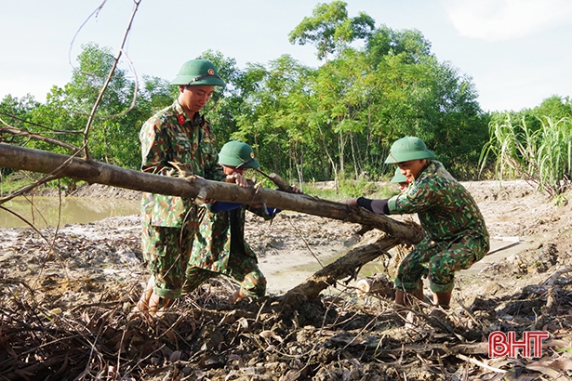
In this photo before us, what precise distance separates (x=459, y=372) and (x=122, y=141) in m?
22.4

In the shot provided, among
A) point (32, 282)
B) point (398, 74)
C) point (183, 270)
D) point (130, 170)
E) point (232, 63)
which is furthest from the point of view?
point (232, 63)

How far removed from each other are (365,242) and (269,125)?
46.6 ft

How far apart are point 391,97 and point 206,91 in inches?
669

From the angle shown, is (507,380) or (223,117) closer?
(507,380)

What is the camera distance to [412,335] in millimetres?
2662

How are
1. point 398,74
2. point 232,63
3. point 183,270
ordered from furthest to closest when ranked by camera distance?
point 232,63, point 398,74, point 183,270

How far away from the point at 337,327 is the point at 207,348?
0.99m

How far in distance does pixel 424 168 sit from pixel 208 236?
1.75 meters

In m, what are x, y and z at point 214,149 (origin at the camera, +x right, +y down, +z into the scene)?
(-0.53, -0.30, 3.19)

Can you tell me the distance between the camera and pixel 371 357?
2.43 m

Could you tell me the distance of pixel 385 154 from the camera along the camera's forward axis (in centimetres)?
2331

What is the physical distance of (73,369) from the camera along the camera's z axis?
7.36ft

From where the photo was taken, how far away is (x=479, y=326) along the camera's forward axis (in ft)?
8.92

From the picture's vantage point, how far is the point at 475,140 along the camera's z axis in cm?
2412

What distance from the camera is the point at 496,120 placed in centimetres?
841

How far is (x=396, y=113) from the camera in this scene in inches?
781

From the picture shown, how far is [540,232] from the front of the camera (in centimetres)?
770

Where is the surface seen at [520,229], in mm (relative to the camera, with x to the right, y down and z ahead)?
(4523, 763, 8359)

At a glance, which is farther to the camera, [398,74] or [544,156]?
[398,74]

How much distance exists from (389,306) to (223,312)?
132cm

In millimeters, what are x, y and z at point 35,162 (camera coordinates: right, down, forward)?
(-1024, -116, 1772)

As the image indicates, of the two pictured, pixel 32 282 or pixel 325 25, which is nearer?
pixel 32 282
